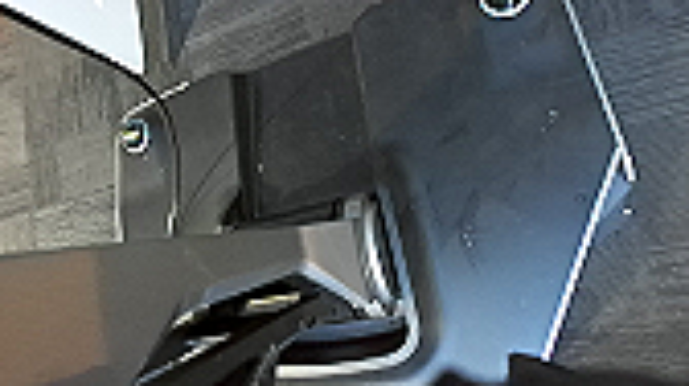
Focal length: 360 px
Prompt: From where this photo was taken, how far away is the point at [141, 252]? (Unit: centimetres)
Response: That's 13.0 cm.

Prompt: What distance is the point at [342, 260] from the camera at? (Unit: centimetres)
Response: 28.8 cm or so.

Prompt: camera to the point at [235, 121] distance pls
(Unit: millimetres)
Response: It's roughly 513 mm from the lens.

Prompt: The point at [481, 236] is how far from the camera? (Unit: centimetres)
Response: Around 37.0 cm.

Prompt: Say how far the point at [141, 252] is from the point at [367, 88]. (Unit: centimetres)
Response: Approximately 36.8 cm.

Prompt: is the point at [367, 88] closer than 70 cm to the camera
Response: yes

